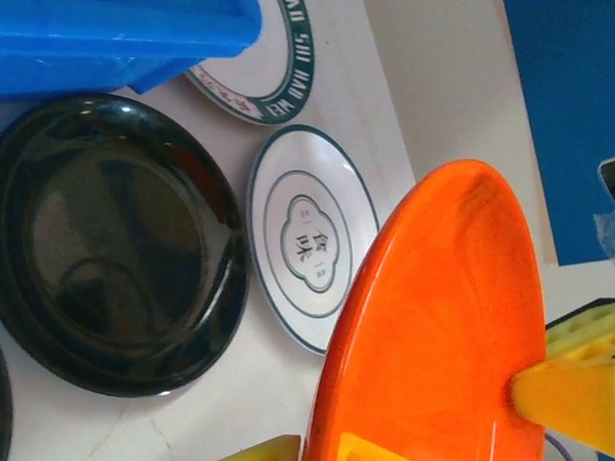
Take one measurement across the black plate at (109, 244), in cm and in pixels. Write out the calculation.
Real size ≈ 14.1 cm
Opposite edges: (85, 97), (134, 395)
Size in pixels = √((134 - 85)² + (395 - 97)²) = 302 px
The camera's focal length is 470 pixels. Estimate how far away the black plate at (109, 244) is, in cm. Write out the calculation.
Distance from the camera = focal length · real size / size in pixels = 470 · 14.1 / 302 = 21.9 cm
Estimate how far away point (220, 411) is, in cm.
28.4
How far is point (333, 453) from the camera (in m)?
0.069
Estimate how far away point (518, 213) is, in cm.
14.4
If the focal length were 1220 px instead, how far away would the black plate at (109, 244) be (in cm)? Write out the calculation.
Distance from the camera = focal length · real size / size in pixels = 1220 · 14.1 / 302 = 57.0 cm
